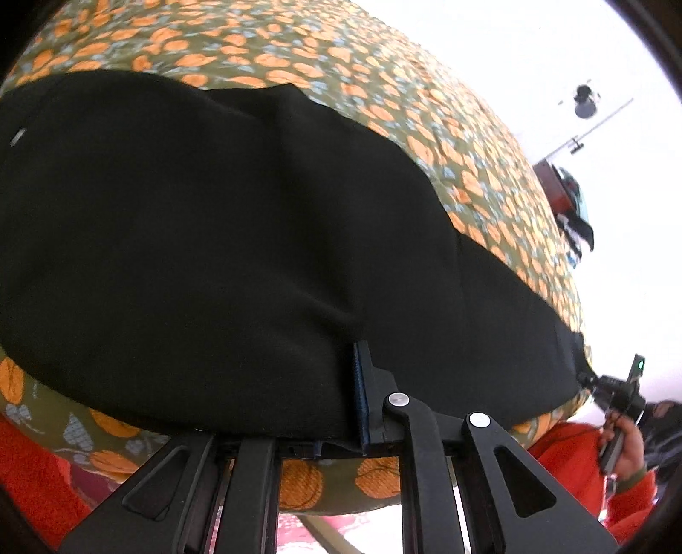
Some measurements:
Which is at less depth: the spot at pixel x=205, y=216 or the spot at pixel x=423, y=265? Should be the spot at pixel x=205, y=216.
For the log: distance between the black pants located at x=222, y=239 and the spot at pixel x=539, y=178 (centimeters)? Straight line: 224.2 centimeters.
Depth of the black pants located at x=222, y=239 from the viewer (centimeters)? I'd estimate 11.2 centimeters.
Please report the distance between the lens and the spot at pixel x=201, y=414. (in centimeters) Roughly 6.7 centimeters.
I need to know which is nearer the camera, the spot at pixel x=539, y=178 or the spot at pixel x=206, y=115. It's the spot at pixel x=206, y=115.
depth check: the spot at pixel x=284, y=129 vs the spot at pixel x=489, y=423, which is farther The spot at pixel x=284, y=129 is farther.
